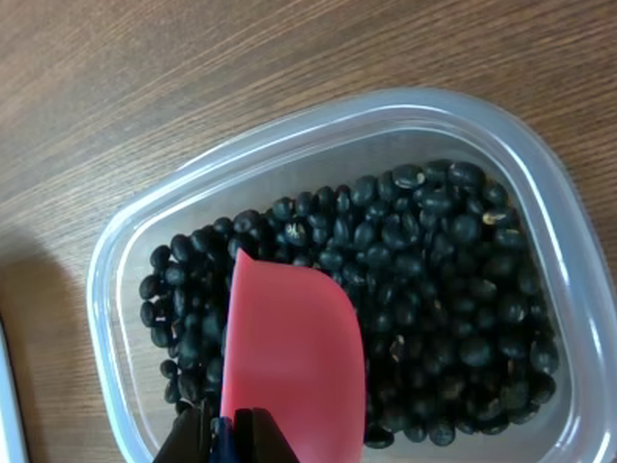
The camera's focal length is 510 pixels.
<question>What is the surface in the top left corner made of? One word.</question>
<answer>Wood</answer>
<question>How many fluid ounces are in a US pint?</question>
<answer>16 fluid ounces</answer>
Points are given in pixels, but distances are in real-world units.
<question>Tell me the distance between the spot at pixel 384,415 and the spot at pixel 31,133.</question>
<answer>27.5 centimeters</answer>
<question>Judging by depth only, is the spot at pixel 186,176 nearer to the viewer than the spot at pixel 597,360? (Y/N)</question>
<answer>N</answer>
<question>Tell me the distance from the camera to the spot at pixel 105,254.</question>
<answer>17.9 centimeters</answer>
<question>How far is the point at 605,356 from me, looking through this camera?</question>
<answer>11.5 centimeters</answer>
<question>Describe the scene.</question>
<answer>A clear plastic container holding many small black beans sits on a brown wood-grain surface. A pink-red spatula-like tool, held by a dark gripper at the bottom of the view, reaches over the beans. The edge of another pale object shows at the lower left.</answer>
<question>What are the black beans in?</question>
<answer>A clear plastic container</answer>
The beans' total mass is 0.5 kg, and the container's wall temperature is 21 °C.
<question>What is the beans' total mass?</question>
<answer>0.5 kg</answer>
